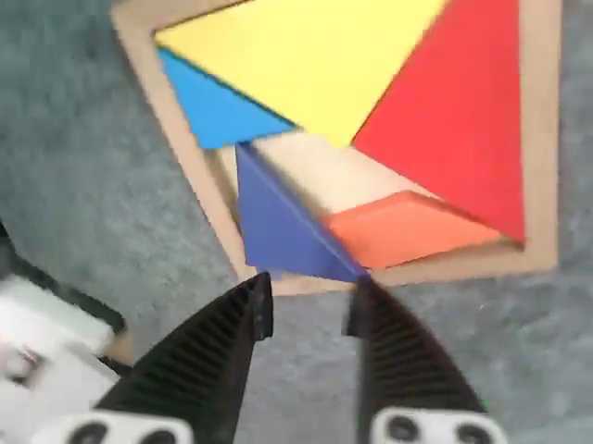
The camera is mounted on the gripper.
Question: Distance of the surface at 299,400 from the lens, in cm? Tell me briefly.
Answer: Close to 25.4 centimetres.

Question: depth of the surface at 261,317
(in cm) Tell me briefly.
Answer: 11.7 centimetres, roughly.

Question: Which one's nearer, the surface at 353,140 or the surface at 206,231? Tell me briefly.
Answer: Looks like the surface at 353,140.

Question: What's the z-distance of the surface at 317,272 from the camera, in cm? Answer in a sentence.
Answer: The surface at 317,272 sits about 16.5 centimetres away.

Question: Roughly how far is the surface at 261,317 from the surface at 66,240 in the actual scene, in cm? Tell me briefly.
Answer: Just about 13.4 centimetres.

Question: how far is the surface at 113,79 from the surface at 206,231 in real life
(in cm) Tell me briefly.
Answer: 7.1 centimetres or so.

